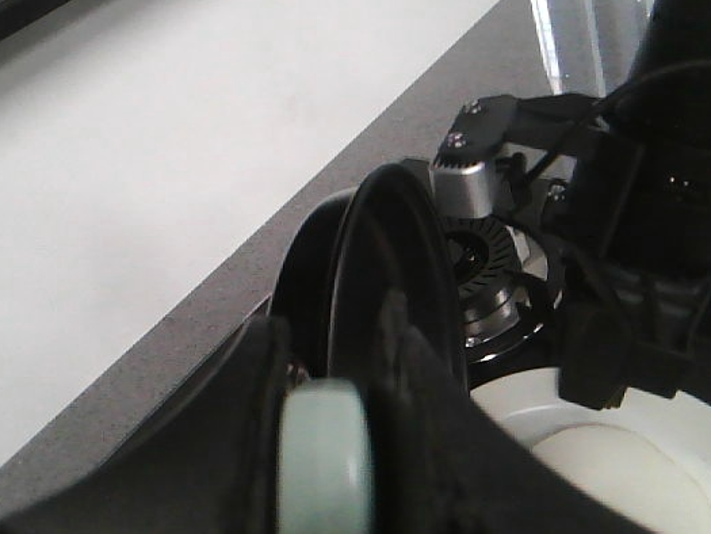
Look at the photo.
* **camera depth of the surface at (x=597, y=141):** 26.3 cm
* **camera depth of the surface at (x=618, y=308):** 27.3 cm
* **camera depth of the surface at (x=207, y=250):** 70.6 cm
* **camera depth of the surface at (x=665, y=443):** 33.3 cm
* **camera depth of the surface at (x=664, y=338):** 27.1 cm
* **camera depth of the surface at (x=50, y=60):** 52.7 cm
